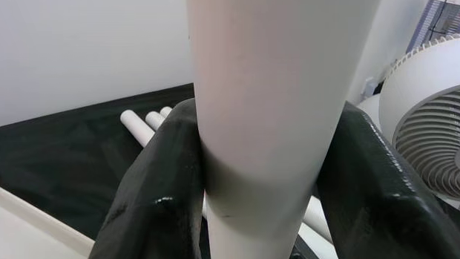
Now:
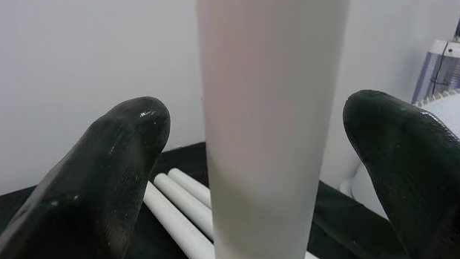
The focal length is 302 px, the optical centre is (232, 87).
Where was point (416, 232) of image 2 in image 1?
on the gripper
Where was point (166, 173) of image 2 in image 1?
[158, 111]
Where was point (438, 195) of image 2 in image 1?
on the gripper
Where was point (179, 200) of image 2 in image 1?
hidden
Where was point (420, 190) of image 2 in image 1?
on the gripper
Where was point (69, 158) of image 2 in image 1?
on the gripper
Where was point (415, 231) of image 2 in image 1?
on the gripper
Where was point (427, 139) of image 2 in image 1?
on the gripper
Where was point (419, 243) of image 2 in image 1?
on the gripper
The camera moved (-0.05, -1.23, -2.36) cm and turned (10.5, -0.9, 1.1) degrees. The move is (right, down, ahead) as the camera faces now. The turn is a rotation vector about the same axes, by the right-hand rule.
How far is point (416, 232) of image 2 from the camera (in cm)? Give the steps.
Same point in image 1: it moves with the camera, so can't triangulate
Depth by eye ≈ 6.8 cm
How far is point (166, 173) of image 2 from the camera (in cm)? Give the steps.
Same point in image 1: (158, 111)
Lens distortion: small
Corrected for the turn = (158, 111) rotated by (-10.5, 0.9, -1.1) degrees = (162, 169)
Shift in x = 162 − 166 = -4 px, too small to triangulate
Depth by eye ≈ 57.6 cm
